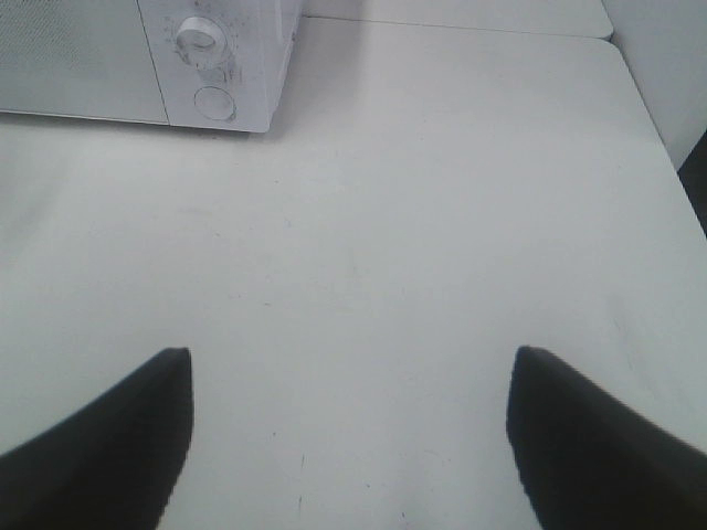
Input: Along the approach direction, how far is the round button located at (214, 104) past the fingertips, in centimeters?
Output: 41 cm.
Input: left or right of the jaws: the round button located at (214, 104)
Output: Left.
